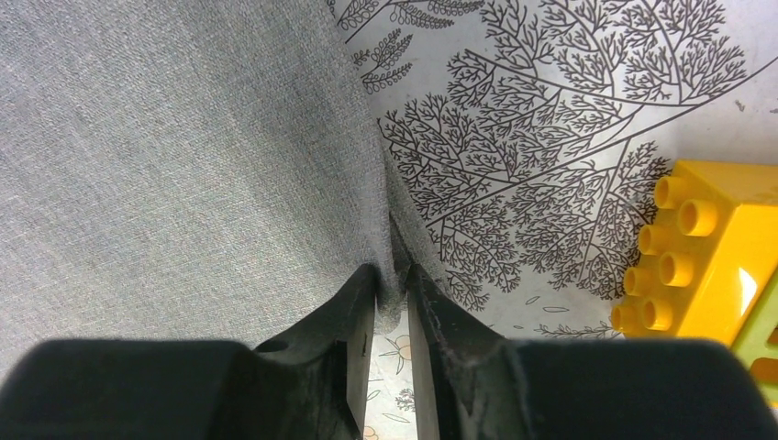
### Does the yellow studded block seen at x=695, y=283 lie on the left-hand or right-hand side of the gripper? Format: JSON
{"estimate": "right"}

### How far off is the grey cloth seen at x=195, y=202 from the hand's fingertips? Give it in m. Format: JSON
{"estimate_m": 0.079}

